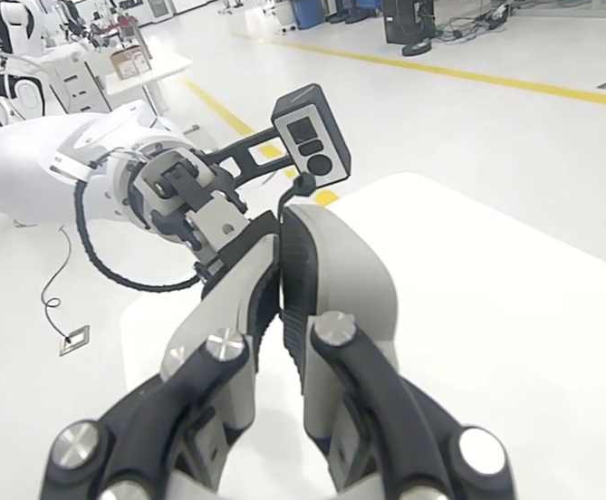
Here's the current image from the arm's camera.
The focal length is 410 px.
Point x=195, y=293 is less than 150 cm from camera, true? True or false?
true
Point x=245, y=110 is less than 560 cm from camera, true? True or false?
true
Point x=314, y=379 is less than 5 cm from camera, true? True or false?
false
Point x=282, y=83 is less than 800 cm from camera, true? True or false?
true
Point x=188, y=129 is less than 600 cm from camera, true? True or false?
true
